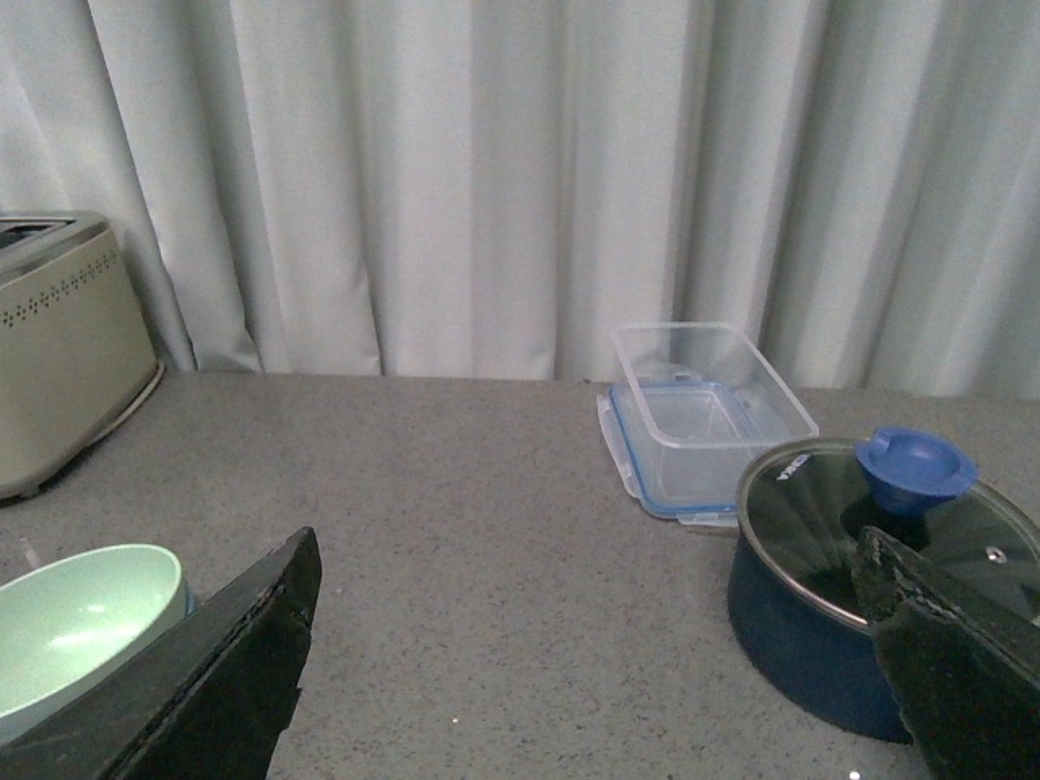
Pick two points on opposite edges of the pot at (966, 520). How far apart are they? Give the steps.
Physical span ≈ 16.3 cm
Edge pixels: (762, 672), (971, 463)
Apparent span = sqrt((971 - 762)^2 + (672 - 463)^2) = 296 px
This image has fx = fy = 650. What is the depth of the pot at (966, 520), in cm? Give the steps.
Distance = focal length * physical span / apparent span = 650 * 16.3 / 296 = 35.8 cm
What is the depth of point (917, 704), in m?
0.087
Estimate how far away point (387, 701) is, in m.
0.373
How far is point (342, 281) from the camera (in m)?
0.644
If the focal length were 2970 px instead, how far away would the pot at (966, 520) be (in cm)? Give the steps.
Distance = focal length * physical span / apparent span = 2970 * 16.3 / 296 = 163.6 cm
